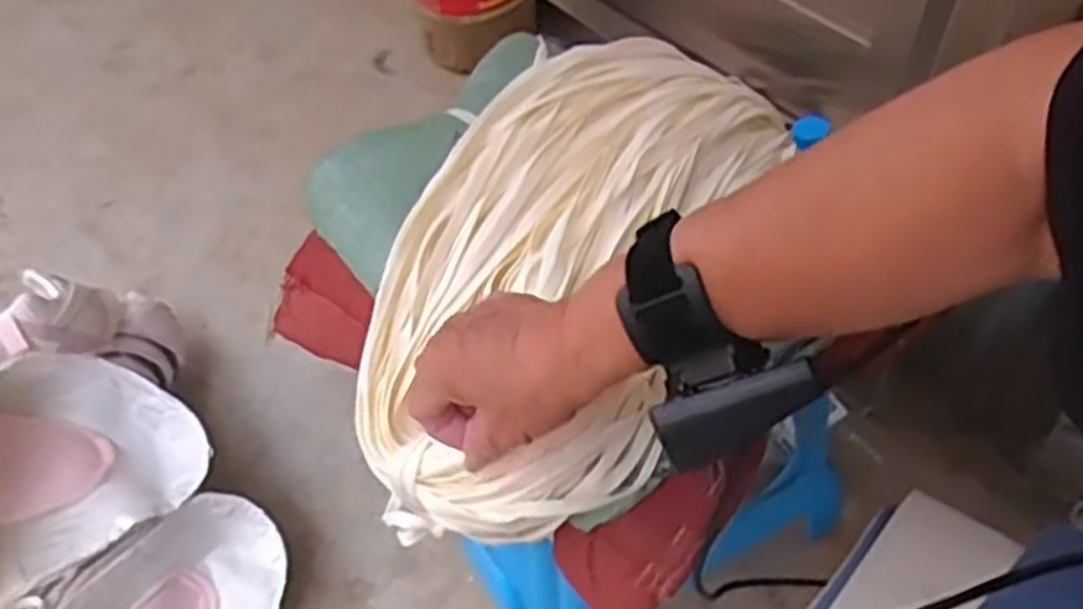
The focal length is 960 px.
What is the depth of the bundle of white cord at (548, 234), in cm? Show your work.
Edges: (657, 38), (457, 532)
Actual size ≈ 32.4 cm
Apparent size = √((657 − 457)² + (532 − 38)²) = 533 px
Depth = focal length × actual size ÷ apparent size = 960 × 32.4 ÷ 533 = 58.4 cm
